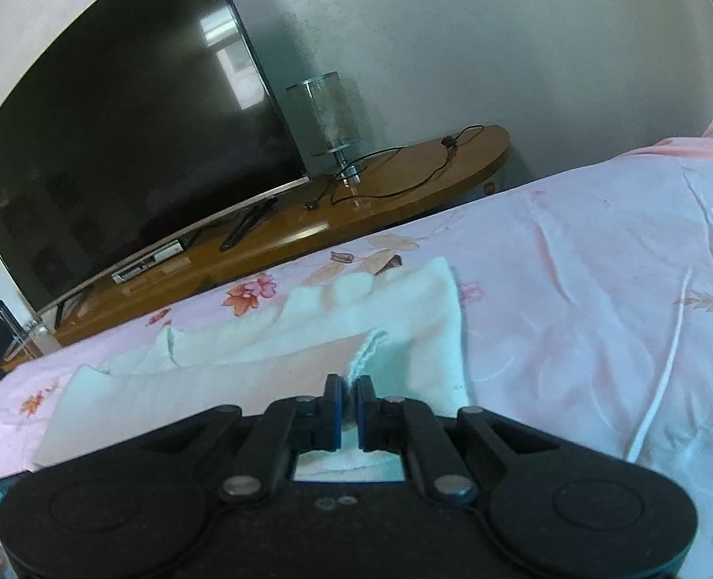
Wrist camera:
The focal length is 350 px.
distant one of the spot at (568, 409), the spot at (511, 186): spot at (511, 186)
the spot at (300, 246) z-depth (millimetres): 655
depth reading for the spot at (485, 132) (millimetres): 817
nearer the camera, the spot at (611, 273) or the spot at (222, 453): spot at (222, 453)
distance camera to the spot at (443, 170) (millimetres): 692
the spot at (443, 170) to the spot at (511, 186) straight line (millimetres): 405
